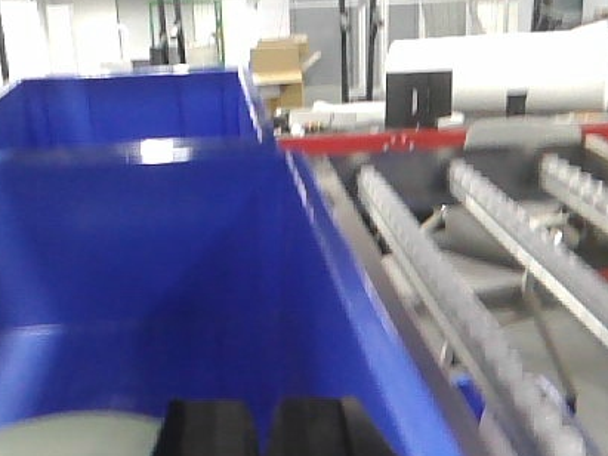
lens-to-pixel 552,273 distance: 33.5 inches
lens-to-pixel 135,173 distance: 25.6 inches
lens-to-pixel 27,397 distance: 23.2 inches
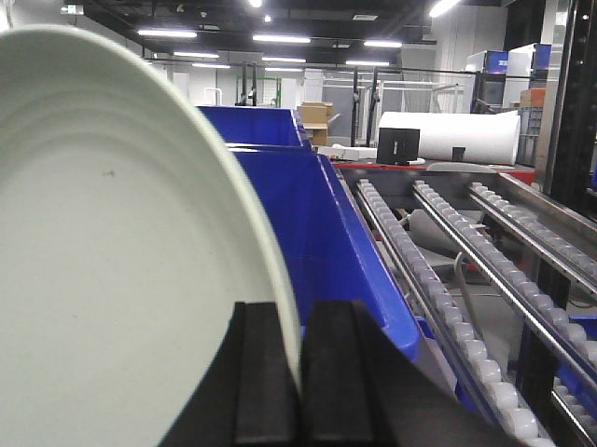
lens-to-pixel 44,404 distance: 7.3 inches
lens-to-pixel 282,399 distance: 3.3 inches
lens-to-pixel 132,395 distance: 6.9 inches
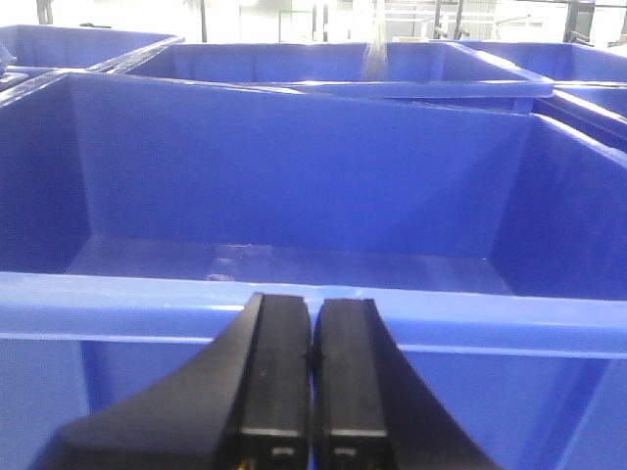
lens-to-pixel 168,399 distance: 2.8 inches
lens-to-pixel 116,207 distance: 19.7 inches
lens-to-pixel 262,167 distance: 18.9 inches
